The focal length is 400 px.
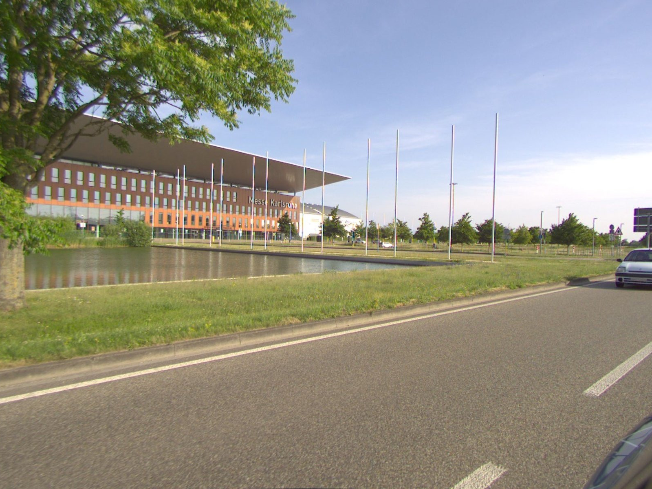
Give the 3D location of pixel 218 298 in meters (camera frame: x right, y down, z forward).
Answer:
(-3.09, 1.49, 11.45)

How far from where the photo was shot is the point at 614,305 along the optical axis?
1006 cm

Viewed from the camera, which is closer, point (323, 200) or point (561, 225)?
point (323, 200)

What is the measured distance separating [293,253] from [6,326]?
37055mm

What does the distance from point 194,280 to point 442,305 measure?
374 inches

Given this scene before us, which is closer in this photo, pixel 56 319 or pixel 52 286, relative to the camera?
pixel 56 319

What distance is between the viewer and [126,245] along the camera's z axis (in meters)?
59.3

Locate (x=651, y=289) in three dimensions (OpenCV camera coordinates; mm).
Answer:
(10445, 1405, 13502)

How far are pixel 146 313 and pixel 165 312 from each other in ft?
1.40

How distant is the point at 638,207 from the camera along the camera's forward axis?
3987 centimetres

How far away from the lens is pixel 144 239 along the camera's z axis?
60404mm

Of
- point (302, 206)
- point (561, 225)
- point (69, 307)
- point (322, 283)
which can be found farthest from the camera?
point (561, 225)

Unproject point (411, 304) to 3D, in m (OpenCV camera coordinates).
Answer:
(1.86, 1.27, 8.96)

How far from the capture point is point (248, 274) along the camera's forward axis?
17809mm

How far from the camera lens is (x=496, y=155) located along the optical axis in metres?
33.9

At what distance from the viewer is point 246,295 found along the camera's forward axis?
11.9 metres

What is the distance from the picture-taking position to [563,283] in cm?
1522

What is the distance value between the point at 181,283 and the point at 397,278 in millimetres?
9041

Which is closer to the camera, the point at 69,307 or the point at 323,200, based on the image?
the point at 69,307

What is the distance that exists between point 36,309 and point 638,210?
47969 mm

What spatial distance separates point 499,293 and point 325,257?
30546 millimetres

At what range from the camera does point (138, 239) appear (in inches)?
2376

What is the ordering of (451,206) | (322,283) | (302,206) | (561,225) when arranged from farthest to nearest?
(561,225), (302,206), (451,206), (322,283)
